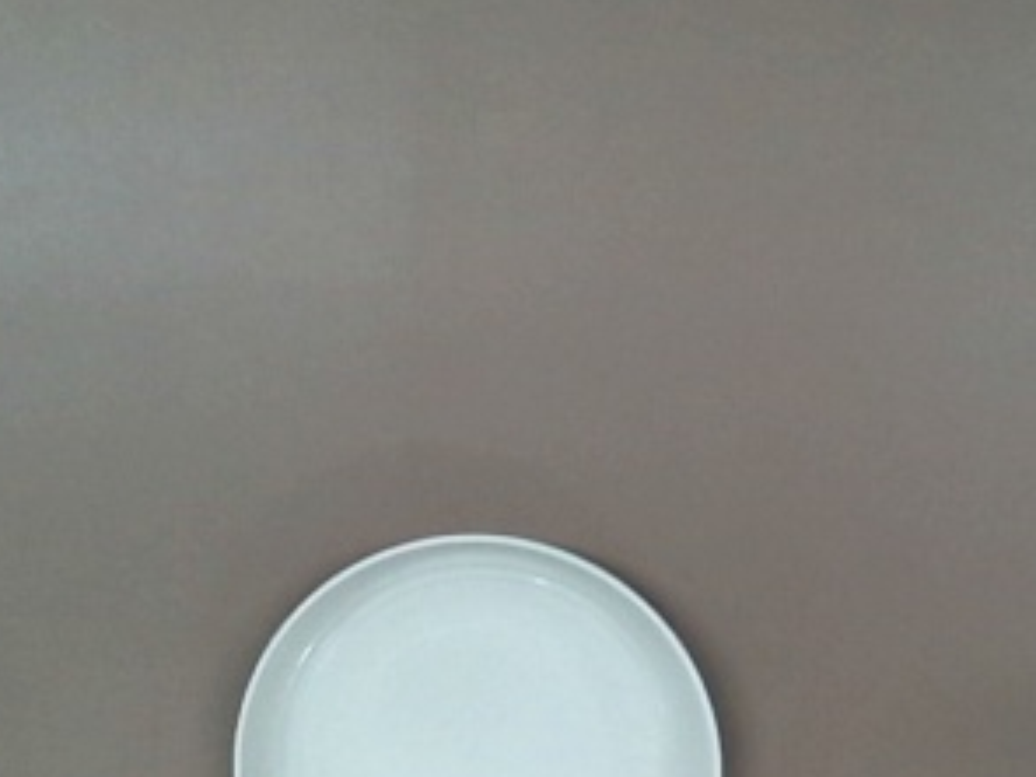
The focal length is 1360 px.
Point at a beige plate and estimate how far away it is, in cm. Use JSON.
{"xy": [477, 775], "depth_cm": 56.8}
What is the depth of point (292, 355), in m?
0.554
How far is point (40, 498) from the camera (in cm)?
56.5
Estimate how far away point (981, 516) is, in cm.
55.3
